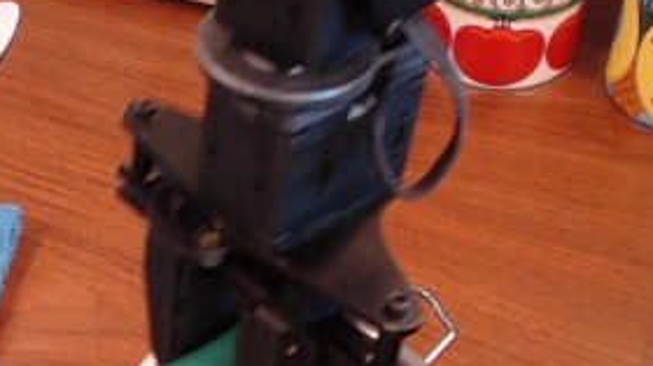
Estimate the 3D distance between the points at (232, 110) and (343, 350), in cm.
6.2
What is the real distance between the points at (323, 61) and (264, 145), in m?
0.025
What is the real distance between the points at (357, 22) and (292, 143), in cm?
3.0
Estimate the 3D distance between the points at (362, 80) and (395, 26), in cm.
1.3
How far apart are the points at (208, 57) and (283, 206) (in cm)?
4.0
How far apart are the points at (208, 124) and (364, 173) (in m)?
0.040
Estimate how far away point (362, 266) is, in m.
0.328
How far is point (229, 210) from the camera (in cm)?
33.7
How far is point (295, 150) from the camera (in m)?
0.315
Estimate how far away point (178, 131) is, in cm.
36.1
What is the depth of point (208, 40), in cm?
30.9
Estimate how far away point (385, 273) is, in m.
0.327
